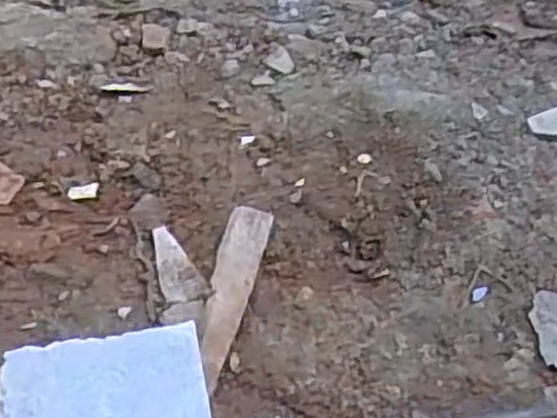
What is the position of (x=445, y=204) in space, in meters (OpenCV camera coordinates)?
(0.154, -0.004, 0.703)

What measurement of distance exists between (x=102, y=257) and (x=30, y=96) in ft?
0.677

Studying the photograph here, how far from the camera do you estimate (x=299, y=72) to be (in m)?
0.809

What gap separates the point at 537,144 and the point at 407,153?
0.137 metres

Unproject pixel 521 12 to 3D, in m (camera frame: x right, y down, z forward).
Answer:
(0.292, -0.235, 0.910)

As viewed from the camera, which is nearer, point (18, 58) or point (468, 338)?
point (468, 338)

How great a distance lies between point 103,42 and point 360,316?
40.7 cm

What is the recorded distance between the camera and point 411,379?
61.1 cm

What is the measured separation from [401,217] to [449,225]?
4.5cm

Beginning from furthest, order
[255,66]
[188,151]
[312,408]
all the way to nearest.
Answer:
[255,66]
[188,151]
[312,408]

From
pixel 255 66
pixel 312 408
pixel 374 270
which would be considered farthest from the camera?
pixel 255 66

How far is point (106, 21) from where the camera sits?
32.87 inches

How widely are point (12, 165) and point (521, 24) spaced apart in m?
0.591

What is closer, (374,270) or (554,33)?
(374,270)

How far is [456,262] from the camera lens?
0.671 m

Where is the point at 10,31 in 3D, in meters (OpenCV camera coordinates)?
(-0.281, -0.187, 0.807)

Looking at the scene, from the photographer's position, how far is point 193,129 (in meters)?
0.739

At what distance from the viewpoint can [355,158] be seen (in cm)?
73.1

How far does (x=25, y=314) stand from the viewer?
621 mm

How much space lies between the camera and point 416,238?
2.229 ft

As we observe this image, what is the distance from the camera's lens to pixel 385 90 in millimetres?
785

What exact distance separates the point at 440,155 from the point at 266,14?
283mm

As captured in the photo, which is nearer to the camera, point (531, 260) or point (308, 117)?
point (531, 260)
